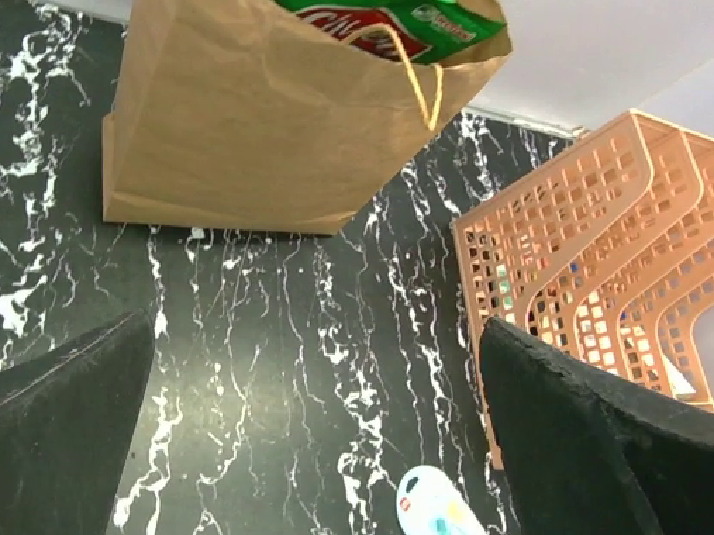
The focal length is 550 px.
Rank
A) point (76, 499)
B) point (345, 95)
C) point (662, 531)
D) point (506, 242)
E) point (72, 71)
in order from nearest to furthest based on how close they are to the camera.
point (662, 531)
point (76, 499)
point (345, 95)
point (72, 71)
point (506, 242)

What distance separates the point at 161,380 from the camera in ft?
1.629

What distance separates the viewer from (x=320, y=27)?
0.396 metres

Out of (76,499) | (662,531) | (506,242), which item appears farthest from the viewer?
(506,242)

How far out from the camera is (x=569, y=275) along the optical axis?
692mm

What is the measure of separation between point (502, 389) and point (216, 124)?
1.049ft

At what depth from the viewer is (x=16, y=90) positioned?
516 millimetres

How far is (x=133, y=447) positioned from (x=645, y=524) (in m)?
0.470

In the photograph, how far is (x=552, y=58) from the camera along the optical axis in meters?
0.837

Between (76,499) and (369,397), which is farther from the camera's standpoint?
(369,397)

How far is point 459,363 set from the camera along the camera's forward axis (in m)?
0.686

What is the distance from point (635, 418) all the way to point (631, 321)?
78.9cm

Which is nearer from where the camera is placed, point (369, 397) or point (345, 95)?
point (345, 95)

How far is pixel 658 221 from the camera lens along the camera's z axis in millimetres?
603

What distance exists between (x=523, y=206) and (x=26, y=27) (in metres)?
0.590

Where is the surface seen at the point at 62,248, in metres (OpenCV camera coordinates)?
(-0.272, -0.017, 0.490)

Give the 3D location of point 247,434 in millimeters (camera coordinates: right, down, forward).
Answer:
(-105, 158, 522)

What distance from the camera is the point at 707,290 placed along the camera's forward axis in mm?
781

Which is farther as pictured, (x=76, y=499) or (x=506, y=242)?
(x=506, y=242)

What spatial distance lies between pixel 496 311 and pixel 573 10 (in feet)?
1.384

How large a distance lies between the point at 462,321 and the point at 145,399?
1.306ft

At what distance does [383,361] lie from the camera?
0.630 m

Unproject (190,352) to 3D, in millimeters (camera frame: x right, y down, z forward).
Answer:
(-159, 81, 520)
